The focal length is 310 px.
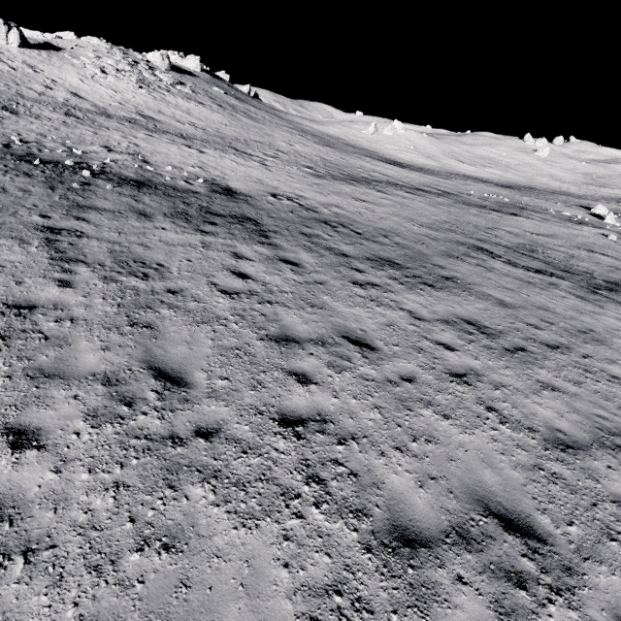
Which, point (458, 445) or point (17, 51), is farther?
point (17, 51)

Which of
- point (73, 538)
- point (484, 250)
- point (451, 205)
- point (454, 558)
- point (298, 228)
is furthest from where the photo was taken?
point (451, 205)

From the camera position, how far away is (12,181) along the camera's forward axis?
11352 millimetres

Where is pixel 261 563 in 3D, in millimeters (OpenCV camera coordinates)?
(-553, 2851, 3502)

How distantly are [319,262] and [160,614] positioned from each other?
921 centimetres

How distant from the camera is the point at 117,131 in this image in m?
22.5

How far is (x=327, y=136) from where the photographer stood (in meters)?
59.0

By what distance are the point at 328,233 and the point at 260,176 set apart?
9.85 meters

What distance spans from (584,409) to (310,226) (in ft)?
36.0

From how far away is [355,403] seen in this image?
18.9 feet

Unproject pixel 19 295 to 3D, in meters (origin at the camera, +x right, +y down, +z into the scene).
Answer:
(-6.01, -0.31, 6.42)

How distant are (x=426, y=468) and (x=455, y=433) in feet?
3.59

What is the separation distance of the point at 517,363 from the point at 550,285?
308 inches

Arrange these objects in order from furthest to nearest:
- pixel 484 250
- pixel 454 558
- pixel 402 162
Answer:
pixel 402 162
pixel 484 250
pixel 454 558

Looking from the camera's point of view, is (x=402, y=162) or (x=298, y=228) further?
(x=402, y=162)

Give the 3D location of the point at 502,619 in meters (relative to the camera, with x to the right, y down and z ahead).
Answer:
(2.16, 3.48, 3.50)

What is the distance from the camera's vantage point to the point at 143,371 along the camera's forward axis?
213 inches

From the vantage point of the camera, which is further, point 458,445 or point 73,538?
point 458,445

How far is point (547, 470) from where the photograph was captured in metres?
5.33

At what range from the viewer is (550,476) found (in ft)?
17.1

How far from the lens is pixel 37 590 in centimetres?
299

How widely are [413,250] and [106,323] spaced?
11.8m

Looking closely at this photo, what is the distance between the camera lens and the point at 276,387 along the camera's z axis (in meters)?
5.69
